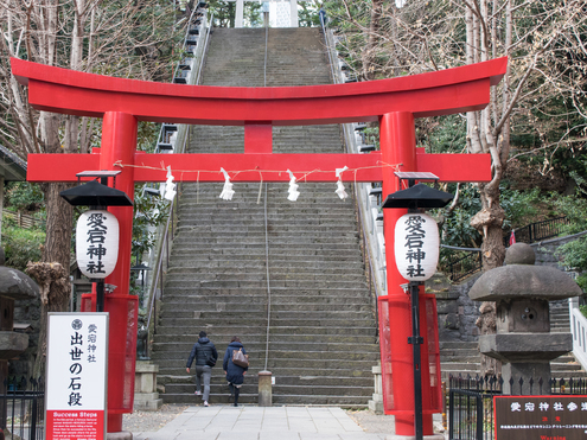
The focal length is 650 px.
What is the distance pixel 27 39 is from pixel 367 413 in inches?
345

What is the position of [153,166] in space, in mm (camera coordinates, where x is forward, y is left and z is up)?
(9512, 2049, 781)

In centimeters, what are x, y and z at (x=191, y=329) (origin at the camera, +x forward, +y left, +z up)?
(1455, 228, -244)

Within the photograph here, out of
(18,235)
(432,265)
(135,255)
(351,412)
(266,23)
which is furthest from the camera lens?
(266,23)

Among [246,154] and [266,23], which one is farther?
[266,23]

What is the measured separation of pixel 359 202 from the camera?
17.5 metres

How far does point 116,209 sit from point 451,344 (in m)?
8.66

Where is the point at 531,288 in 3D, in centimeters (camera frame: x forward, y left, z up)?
(728, -262, -76)

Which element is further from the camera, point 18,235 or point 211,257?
point 18,235

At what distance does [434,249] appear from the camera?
28.0ft

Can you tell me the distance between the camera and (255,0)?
3764 cm

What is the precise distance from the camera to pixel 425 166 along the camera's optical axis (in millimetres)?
9645

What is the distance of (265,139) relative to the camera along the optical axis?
32.7ft

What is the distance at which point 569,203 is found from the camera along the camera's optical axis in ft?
59.7

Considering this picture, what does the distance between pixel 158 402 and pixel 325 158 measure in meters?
5.87

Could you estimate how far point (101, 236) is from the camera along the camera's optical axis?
8.39m

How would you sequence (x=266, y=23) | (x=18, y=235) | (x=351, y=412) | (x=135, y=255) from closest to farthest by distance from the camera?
1. (x=351, y=412)
2. (x=135, y=255)
3. (x=18, y=235)
4. (x=266, y=23)

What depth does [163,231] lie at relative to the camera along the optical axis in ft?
50.9

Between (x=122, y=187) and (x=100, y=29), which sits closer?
(x=122, y=187)

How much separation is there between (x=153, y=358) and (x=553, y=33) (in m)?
9.75

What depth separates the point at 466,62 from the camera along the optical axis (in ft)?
41.4

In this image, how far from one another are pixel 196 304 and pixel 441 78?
819cm

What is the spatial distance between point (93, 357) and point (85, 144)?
704 cm
